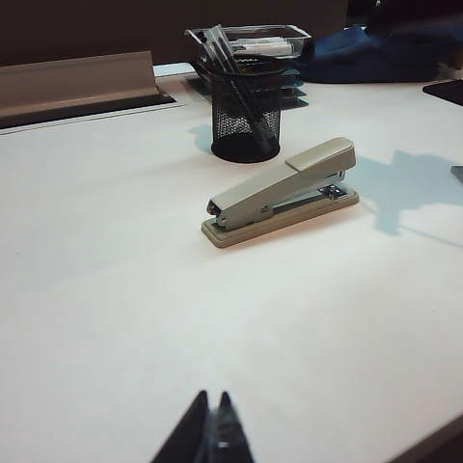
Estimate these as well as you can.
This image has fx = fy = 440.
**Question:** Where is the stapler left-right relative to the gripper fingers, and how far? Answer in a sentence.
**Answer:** Seen from the wrist camera, the stapler is offset from the fingertips by 2.9 centimeters right.

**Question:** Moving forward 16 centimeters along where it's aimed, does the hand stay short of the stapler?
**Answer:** yep

